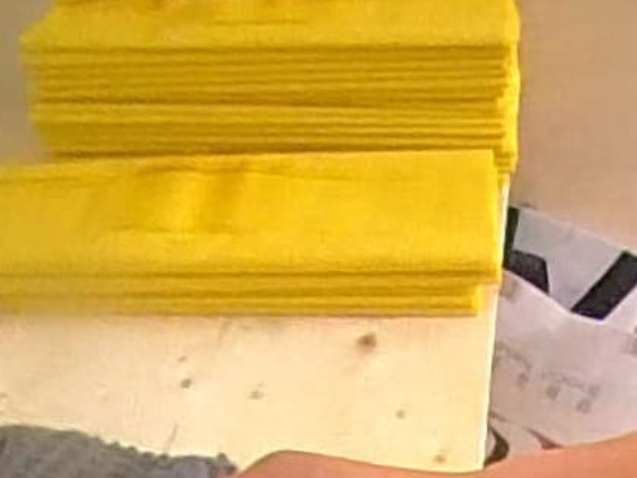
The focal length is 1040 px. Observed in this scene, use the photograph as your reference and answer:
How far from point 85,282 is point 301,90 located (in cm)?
22.9

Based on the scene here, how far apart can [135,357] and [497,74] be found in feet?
1.096

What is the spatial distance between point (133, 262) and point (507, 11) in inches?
12.95

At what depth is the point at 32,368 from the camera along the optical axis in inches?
25.43

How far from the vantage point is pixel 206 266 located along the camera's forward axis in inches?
25.97

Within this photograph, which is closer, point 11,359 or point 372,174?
point 11,359

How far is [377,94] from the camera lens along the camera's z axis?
77.5cm

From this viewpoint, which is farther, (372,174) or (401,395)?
(372,174)

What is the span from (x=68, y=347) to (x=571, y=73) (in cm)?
50.2

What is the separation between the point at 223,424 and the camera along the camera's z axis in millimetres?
585

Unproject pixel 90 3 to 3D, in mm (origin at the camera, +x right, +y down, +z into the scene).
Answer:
(-190, -196, 864)

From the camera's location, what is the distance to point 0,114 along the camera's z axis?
0.973m

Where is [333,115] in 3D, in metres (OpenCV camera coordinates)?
(0.012, -0.094, 0.789)

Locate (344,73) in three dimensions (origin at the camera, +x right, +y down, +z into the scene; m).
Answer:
(0.019, -0.124, 0.778)

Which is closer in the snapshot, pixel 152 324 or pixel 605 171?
pixel 152 324

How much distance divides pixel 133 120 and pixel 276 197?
0.577 feet

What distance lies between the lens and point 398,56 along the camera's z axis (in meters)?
0.759

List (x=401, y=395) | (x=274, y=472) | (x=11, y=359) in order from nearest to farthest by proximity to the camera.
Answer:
(x=274, y=472)
(x=401, y=395)
(x=11, y=359)

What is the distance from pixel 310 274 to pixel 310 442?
121mm

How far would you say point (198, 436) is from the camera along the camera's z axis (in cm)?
58.0

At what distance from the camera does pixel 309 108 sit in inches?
31.27

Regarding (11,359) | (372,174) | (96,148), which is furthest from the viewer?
(96,148)

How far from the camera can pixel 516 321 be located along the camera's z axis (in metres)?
0.897
